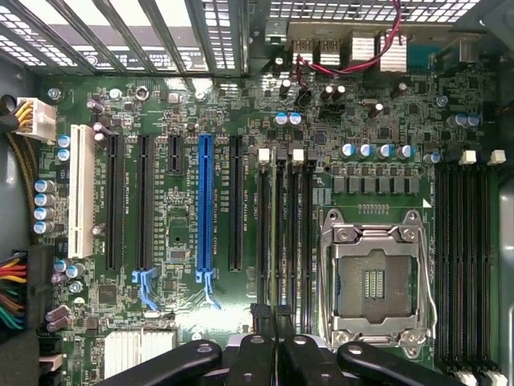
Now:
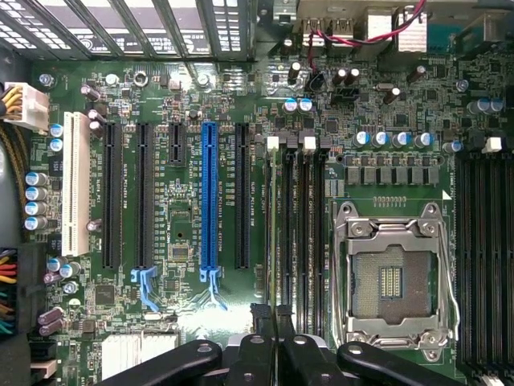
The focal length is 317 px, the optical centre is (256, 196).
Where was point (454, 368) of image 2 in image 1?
[433, 365]
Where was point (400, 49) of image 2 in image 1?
[381, 69]
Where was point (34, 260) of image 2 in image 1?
[43, 262]
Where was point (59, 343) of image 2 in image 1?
[64, 339]
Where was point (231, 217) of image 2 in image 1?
[225, 222]
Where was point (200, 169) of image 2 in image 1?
[197, 177]
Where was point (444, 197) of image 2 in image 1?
[424, 205]
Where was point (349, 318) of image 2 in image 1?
[335, 318]
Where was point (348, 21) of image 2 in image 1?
[335, 41]
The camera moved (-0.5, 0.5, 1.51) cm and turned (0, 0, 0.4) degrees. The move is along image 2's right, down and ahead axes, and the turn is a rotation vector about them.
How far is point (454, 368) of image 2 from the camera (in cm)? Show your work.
Match in image 1: (433, 365)
Lens distortion: small
With the camera's turn undone = (433, 365) rotated by (0, 0, -0.4) degrees = (434, 364)
Parallax in x = 434 - 454 = -20 px
Pixels from centre = 434 - 256 = 178 px
Depth = (focal length * move right - pixels from centre * move ahead) / parallax = (317 * (-0.5) - 178 * 1.51) / (-20) = (-158.5 - 268.78) / (-20) = -427.28 / (-20) = 21.4 cm
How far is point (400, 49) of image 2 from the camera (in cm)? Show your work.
Match in image 1: (381, 69)
Lens distortion: small
With the camera's turn undone = (381, 69) rotated by (0, 0, -0.4) degrees = (380, 68)
Parallax in x = 380 - 400 = -20 px
Pixels from centre = 380 - 256 = 124 px
Depth = (focal length * move right - pixels from centre * move ahead) / parallax = (317 * (-0.5) - 124 * 1.51) / (-20) = (-158.5 - 187.24) / (-20) = -345.74 / (-20) = 17.3 cm
